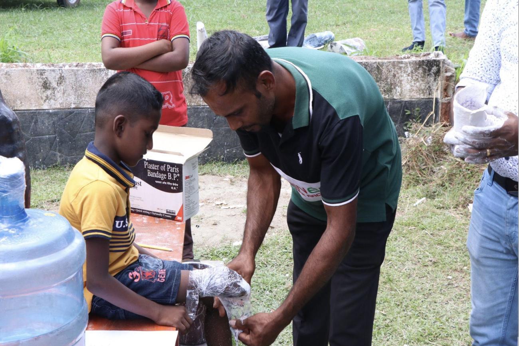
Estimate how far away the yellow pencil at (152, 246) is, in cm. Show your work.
Edges: (137, 245), (172, 250)
Real span across the view ≈ 18.1 cm
Span in pixels = √((172 - 137)² + (250 - 245)²) = 35 px
Focal length ≈ 510 px
Depth = focal length × real span / span in pixels = 510 × 18.1 / 35 = 263.7 cm
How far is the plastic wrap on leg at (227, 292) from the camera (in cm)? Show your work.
Edges: (186, 291), (250, 290)
Real span across the view ≈ 27.2 cm
Span in pixels = √((250 - 186)² + (291 - 290)²) = 64 px
Depth = focal length × real span / span in pixels = 510 × 27.2 / 64 = 216.8 cm
